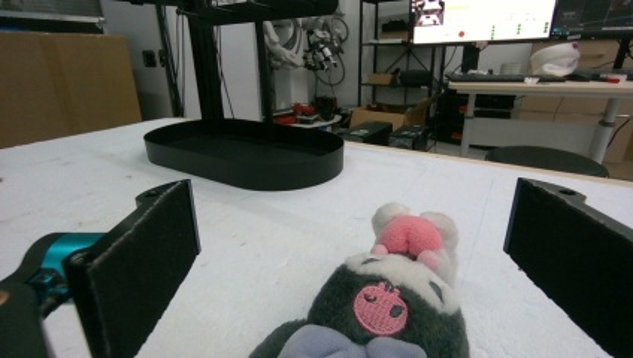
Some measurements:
I want to know how far the spot at pixel <230, 246> is from the camera. In cm, please. Roughly is fine. Don't use digits. twenty-four centimetres
The spot at pixel <270, 194> nearer to the lens than the spot at pixel <333, 32>? Answer yes or no. yes
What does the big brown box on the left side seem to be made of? It seems to be made of cardboard.
How far into the scene is the tray near <247, 152>, counting from the camera, in cm? Roughly is fine. Don't use digits. forty-six centimetres
Estimate the camera's range to the toy near <387, 306>. In cm, please. Roughly is fine. Don't use digits. eleven centimetres
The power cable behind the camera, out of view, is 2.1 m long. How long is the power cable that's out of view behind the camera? 2.1 m
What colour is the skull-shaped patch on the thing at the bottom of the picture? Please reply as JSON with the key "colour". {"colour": "pink"}
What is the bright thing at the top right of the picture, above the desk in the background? It is a computer monitor that is switched on.
